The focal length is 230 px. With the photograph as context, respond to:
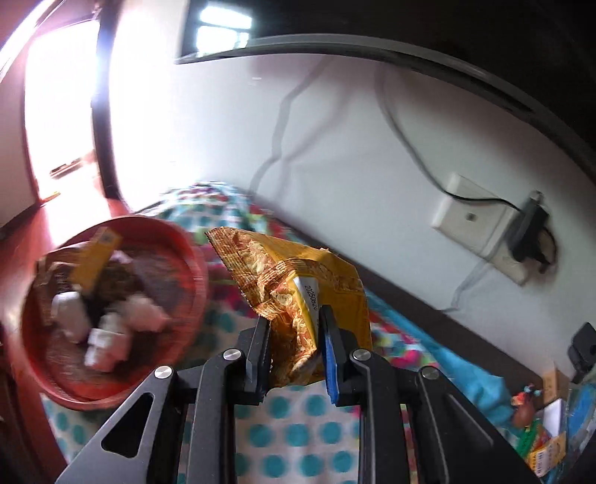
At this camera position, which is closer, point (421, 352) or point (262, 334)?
point (262, 334)

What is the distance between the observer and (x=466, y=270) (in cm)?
31.4

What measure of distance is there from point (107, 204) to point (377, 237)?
2.142 meters

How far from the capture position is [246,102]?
414 millimetres

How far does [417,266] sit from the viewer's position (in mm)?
372

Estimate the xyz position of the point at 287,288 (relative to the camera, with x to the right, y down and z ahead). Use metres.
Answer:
(-0.005, 0.017, 0.107)

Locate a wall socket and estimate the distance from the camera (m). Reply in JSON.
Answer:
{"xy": [473, 220], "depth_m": 0.272}

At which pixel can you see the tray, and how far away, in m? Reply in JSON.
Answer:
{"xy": [186, 268], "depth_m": 0.343}

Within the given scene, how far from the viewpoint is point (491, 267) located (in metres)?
0.280

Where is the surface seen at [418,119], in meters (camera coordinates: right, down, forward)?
(0.176, -0.195, 0.260)

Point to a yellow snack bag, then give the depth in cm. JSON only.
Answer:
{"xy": [283, 276], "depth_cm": 11.0}

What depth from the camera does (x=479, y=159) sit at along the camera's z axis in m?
0.231

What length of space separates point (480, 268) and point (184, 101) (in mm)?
840

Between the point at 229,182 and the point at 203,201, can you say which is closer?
the point at 203,201

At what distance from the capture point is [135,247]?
354 millimetres

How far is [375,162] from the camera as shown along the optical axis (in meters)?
0.336

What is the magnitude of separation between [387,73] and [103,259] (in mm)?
484

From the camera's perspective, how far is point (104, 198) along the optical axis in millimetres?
1504

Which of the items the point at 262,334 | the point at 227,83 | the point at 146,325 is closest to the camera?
the point at 262,334

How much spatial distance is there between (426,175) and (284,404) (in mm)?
364
